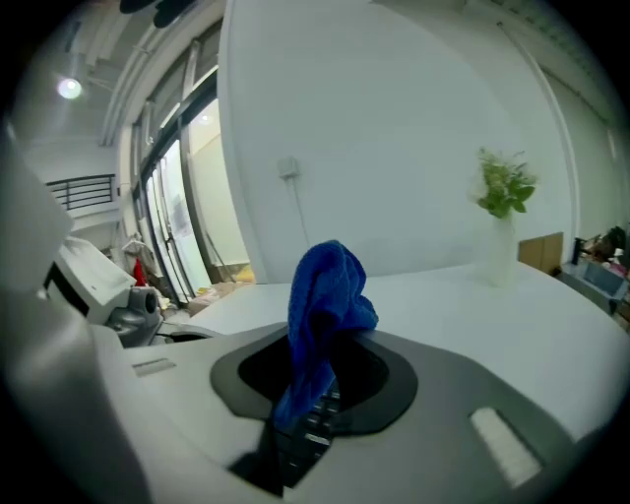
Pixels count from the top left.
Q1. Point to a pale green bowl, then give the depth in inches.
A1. I can't tell, because I don't see any pale green bowl.

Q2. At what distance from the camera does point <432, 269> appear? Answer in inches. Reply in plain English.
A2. About 21.8 in from the camera.

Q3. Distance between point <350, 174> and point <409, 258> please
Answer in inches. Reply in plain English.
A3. I'd say 16.8 in.

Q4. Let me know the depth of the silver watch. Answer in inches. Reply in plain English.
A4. I can't tell, because I don't see any silver watch.

